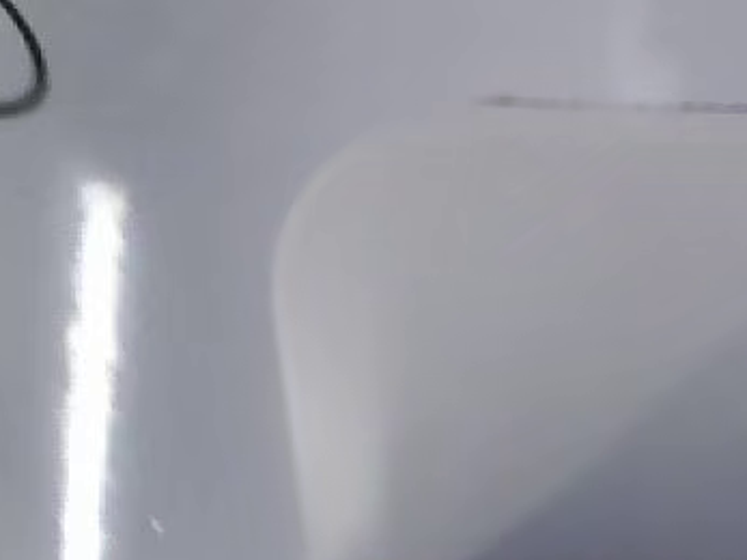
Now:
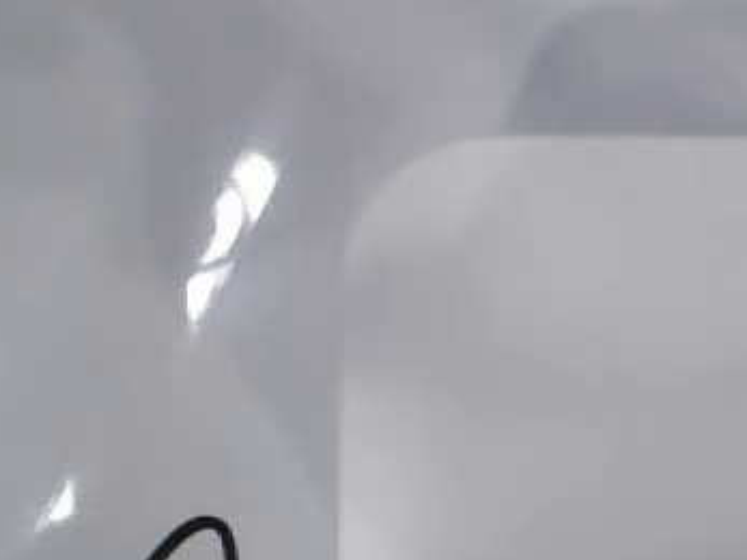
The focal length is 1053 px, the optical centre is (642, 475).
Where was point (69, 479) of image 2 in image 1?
out of view
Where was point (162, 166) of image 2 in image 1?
out of view
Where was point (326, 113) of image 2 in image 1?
out of view
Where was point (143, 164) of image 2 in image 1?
out of view
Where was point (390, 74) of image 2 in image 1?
out of view
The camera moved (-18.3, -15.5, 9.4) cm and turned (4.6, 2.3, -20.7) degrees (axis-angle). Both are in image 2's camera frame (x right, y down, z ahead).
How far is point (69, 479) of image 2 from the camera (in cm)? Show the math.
Same point in image 1: out of view, so can't triangulate
Depth by eye ≈ 15.6 cm
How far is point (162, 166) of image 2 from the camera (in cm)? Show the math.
Same point in image 1: out of view, so can't triangulate
Depth by eye ≈ 14.9 cm
